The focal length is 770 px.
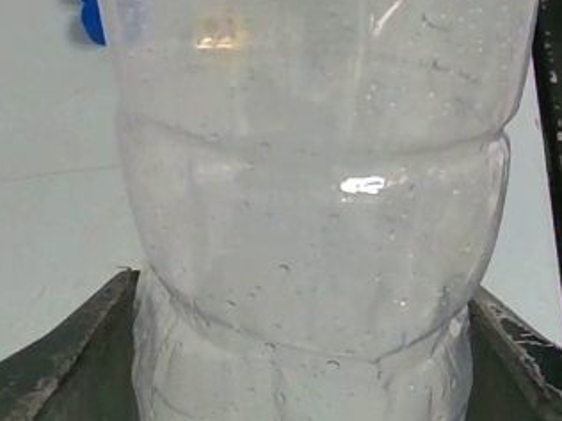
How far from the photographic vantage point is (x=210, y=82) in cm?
8.9

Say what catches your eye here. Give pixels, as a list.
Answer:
- clear unlabelled bottle (321,96)

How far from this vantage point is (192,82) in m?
0.090

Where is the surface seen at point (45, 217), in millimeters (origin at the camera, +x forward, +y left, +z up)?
(392, 118, -3)

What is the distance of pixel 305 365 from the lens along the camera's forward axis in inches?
3.87

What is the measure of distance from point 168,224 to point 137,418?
4.6 cm

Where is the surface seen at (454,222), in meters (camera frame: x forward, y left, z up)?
(0.095, -0.022, -0.002)

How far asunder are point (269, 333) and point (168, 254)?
0.054 feet

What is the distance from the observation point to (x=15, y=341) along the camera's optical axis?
1.201 feet

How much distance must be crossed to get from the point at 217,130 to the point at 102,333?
0.139ft

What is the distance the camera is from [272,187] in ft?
0.297

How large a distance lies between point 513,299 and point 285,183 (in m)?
0.264

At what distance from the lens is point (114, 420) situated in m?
0.116

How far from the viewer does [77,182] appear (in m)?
0.397

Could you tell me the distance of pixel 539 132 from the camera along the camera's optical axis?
361 mm

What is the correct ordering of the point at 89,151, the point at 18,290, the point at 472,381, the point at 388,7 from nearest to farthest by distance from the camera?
1. the point at 388,7
2. the point at 472,381
3. the point at 18,290
4. the point at 89,151

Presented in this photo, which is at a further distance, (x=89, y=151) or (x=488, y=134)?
(x=89, y=151)

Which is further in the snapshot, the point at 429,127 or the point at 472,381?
the point at 472,381
